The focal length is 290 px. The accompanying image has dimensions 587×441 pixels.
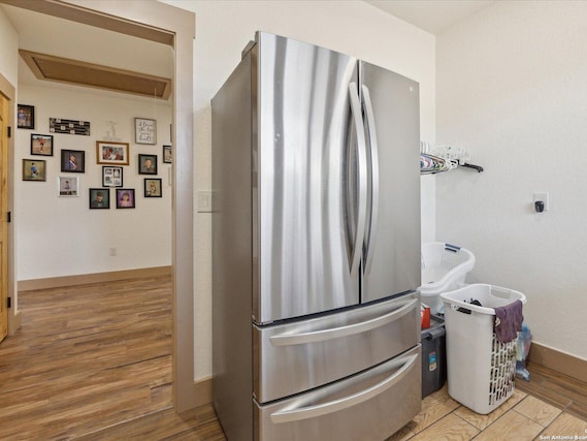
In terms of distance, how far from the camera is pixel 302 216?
44.4 inches

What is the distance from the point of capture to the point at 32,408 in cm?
173

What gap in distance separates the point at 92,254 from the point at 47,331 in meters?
1.83

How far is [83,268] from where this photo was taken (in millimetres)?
4329

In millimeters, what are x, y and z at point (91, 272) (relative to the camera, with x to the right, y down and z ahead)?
(-2968, 757, 4374)

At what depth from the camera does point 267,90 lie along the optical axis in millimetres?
1063

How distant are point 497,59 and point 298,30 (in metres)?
1.56

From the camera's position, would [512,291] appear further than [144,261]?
No

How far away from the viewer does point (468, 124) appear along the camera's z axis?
245 cm

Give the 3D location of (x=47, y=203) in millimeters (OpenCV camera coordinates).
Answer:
(-3383, -229, 4115)

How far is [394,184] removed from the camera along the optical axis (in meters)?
1.39

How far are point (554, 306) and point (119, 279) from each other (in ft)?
16.9

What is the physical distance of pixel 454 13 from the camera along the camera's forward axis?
7.87ft

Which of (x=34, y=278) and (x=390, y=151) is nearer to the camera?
(x=390, y=151)

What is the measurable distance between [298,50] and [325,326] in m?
1.07

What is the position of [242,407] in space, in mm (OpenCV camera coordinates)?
(-211, 783, 1238)

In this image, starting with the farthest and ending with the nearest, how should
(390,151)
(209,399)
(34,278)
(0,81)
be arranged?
(34,278) → (0,81) → (209,399) → (390,151)

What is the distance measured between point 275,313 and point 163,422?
111cm

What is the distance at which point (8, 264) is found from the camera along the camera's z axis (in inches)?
103

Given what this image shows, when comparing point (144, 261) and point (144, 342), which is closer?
point (144, 342)

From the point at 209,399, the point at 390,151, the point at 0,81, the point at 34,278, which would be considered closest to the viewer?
the point at 390,151

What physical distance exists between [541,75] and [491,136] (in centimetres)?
47

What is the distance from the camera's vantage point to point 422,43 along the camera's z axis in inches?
104
